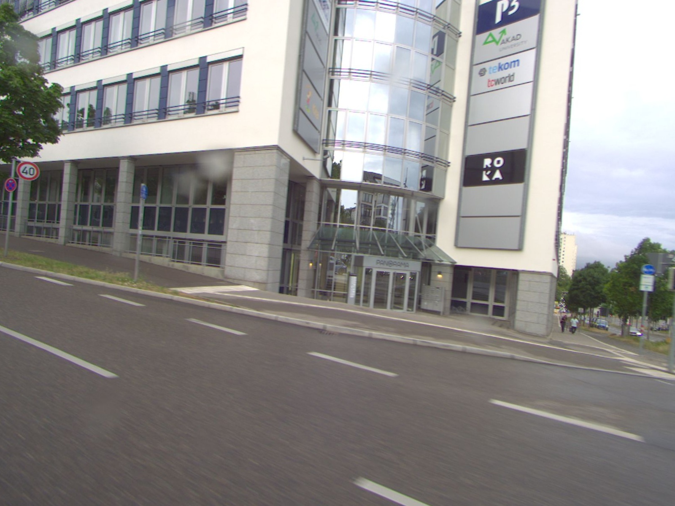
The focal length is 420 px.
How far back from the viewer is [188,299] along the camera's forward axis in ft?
34.9

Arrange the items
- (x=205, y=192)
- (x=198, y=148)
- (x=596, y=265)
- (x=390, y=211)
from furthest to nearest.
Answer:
(x=596, y=265) → (x=205, y=192) → (x=390, y=211) → (x=198, y=148)

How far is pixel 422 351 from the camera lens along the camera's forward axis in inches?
353

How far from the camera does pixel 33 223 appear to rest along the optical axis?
2467 cm

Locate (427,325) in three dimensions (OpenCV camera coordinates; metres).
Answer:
(2.91, 2.23, 13.23)

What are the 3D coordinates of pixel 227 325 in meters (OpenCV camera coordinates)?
(-2.23, 1.42, 8.48)

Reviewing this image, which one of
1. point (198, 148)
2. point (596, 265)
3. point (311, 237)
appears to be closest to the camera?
point (198, 148)

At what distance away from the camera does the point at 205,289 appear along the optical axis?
14.1 meters

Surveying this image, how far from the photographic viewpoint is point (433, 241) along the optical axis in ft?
77.7

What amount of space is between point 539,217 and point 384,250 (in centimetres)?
857

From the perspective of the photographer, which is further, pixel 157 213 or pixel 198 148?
pixel 157 213

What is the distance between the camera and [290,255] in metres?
23.3

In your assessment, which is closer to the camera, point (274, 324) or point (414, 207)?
point (274, 324)

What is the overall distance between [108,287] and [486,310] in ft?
64.1

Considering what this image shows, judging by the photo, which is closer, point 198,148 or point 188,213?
point 198,148

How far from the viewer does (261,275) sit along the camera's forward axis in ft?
50.9

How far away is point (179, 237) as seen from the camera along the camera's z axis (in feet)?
67.9

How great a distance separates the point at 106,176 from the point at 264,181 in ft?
45.6

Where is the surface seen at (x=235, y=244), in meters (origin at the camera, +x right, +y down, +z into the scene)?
(-3.95, -0.31, 16.26)

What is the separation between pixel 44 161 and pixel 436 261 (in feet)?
74.9

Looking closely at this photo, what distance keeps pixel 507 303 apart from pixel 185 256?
1750 cm

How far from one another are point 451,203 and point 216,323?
57.0ft

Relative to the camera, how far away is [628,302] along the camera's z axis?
1696 inches
